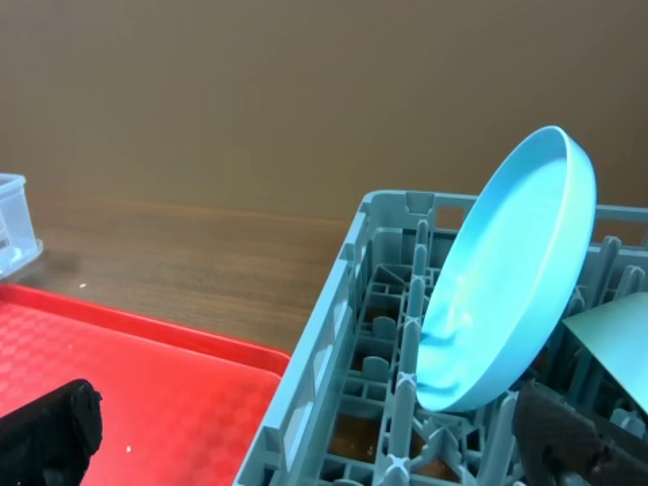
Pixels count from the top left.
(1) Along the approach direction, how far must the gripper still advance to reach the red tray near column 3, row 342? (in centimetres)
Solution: Still 25.9 cm.
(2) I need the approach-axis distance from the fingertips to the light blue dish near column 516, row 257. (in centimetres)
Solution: 19.3 cm or so.
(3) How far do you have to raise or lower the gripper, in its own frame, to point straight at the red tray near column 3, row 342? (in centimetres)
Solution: In the gripper's own frame, the vertical correction needed to align with the red tray near column 3, row 342 is 18.4 cm down.
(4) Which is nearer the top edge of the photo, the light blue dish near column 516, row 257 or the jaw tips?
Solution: The light blue dish near column 516, row 257 is nearer the top of the photo than the jaw tips.
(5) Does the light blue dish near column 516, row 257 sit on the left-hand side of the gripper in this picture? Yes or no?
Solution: No.
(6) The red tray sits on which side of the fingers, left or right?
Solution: left
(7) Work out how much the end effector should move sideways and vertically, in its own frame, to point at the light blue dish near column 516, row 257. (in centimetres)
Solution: Move the gripper 14.0 cm right and 6.0 cm down.
